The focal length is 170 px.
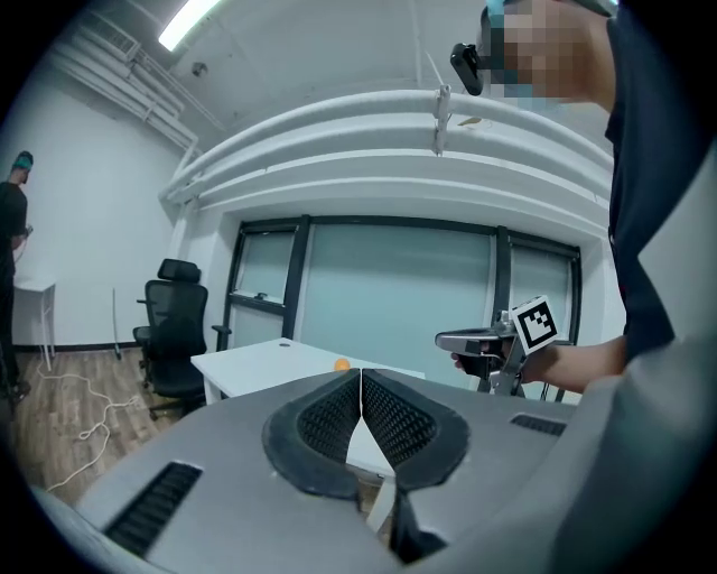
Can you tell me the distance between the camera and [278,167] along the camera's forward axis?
117.2cm

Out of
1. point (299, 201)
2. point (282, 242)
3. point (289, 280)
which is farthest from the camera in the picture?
point (282, 242)

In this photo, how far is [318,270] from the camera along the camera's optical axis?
152.8cm

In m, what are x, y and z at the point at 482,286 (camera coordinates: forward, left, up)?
(1.167, -0.961, -0.007)

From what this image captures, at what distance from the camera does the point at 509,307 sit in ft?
3.50

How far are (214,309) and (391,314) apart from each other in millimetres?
1925

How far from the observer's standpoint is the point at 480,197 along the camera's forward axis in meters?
0.91

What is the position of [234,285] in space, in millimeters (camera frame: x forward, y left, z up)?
(1744, 1495, 4)

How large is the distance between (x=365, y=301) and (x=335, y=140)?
1168 millimetres

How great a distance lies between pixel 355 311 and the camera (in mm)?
1405

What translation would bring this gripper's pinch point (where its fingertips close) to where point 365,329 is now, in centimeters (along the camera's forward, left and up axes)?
(126.0, -3.7, -30.6)

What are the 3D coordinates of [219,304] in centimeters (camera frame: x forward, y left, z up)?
(161.5, 163.1, -21.7)

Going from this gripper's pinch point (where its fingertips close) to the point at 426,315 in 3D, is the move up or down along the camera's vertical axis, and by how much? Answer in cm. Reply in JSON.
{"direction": "down", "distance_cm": 18.1}

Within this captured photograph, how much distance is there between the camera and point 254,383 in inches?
19.80

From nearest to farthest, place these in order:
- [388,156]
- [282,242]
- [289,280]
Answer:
[388,156] → [289,280] → [282,242]

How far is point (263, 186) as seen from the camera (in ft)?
4.48

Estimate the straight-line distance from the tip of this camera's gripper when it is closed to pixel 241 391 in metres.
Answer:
0.59

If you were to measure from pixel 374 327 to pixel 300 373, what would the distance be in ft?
2.58

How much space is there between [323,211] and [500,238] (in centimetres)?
149.1

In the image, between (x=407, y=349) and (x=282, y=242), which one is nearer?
(x=407, y=349)

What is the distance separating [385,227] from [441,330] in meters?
0.97

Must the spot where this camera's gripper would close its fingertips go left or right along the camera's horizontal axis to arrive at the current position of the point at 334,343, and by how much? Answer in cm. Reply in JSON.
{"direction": "left", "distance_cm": 23.6}

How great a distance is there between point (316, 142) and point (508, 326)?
1.27 metres

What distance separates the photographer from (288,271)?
1491mm

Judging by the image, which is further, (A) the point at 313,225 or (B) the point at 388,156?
(A) the point at 313,225

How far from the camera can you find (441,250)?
1271 millimetres
